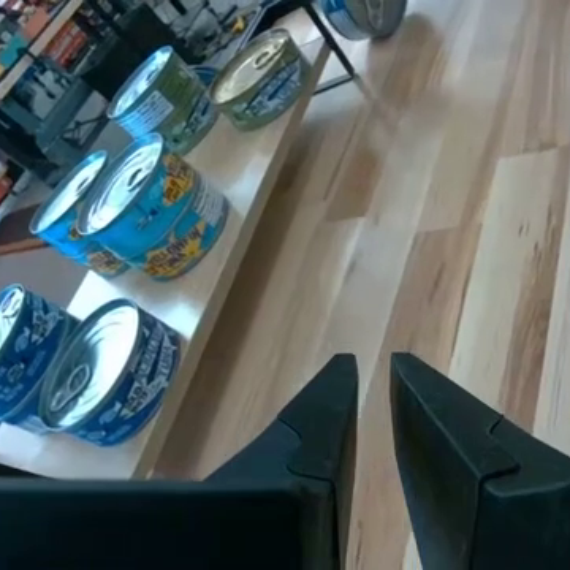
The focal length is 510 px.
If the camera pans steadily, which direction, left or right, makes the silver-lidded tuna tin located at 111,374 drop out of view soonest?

Right

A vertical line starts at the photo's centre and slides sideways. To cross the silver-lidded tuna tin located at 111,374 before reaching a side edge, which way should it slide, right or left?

Left

